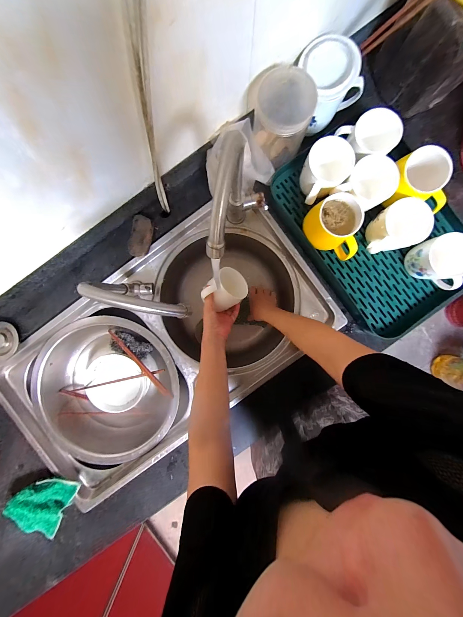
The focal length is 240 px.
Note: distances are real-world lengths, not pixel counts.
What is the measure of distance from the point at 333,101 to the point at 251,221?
25.3 cm

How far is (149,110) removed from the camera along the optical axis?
29.2cm

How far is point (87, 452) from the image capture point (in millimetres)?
561

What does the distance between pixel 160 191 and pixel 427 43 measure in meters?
0.526

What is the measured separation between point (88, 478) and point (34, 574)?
25.9 centimetres

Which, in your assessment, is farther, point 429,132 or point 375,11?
point 429,132

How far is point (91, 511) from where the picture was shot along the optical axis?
0.541 metres

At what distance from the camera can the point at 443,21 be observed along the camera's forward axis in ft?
1.233

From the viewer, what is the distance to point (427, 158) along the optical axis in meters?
0.436

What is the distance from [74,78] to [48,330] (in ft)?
1.616

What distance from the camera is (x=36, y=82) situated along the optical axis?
0.233m

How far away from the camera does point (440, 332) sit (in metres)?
1.279

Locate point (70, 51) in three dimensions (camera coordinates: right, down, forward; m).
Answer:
(-0.151, -0.241, 0.223)

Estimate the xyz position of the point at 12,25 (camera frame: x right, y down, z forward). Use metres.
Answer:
(-0.173, -0.224, 0.188)

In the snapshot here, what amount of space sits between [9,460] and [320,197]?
2.931ft

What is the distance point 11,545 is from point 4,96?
0.878m

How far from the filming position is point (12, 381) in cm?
56.1

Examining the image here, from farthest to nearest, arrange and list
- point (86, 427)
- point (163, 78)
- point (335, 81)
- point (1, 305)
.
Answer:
point (86, 427)
point (1, 305)
point (335, 81)
point (163, 78)

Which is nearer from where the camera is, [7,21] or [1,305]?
[7,21]

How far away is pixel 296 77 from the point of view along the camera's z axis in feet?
1.242

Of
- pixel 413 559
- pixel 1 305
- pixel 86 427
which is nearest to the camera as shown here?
pixel 413 559

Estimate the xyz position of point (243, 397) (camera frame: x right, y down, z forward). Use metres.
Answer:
(0.027, 0.201, 0.537)

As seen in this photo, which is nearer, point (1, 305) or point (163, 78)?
point (163, 78)
